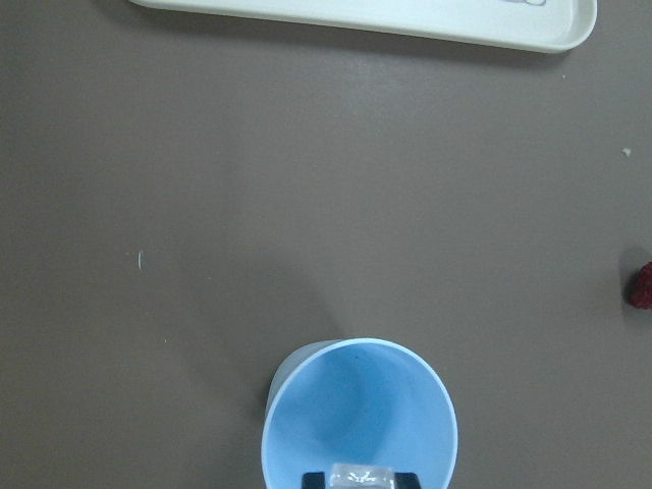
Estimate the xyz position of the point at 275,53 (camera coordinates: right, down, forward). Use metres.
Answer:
(-0.029, -0.109, 0.267)

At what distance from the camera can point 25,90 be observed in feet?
0.78

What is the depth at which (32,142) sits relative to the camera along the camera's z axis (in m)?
0.24

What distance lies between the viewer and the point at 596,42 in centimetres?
31.2

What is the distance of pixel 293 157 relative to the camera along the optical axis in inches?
10.36

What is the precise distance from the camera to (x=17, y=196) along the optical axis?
23.3cm

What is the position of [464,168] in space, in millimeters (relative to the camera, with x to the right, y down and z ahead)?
(82, -47, 283)

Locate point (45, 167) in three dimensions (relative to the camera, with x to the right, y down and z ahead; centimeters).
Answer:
(-14.1, -4.0, 23.7)

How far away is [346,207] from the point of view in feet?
0.87

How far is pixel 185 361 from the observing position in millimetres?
241

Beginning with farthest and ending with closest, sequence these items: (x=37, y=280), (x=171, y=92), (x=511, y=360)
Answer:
(x=511, y=360), (x=171, y=92), (x=37, y=280)

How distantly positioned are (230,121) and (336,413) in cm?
16.6

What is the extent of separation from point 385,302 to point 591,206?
0.490ft

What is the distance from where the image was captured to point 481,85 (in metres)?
0.29

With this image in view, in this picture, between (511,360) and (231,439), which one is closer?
(231,439)

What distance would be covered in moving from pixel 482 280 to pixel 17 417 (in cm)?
25.2

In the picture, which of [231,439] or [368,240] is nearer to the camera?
[231,439]

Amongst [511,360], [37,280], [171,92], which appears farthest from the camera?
[511,360]

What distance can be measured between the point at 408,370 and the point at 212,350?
104 millimetres

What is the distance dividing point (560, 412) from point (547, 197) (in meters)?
0.13

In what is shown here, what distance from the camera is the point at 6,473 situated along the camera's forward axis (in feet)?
0.72

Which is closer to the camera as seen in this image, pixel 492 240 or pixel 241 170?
pixel 241 170

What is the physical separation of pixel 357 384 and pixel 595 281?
6.52 inches
